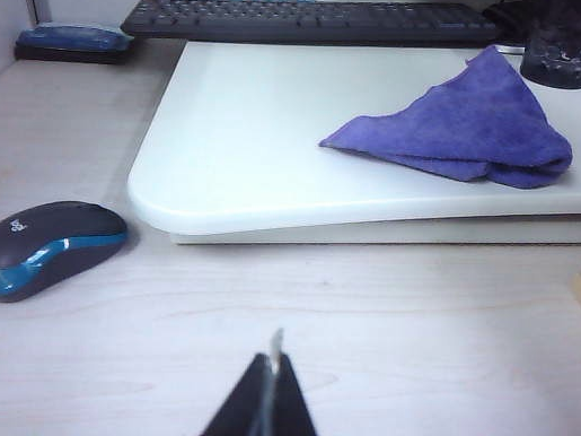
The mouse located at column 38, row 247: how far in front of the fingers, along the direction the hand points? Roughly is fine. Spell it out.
One hundred eighty-two millimetres
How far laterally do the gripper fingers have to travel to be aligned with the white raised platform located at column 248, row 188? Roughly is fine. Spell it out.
Left by forty-three millimetres
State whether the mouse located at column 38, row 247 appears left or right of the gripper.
Left
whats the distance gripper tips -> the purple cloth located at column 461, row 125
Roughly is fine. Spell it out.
Three hundred three millimetres
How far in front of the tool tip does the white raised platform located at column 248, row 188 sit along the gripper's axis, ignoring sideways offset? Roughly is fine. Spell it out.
Two hundred twenty-five millimetres
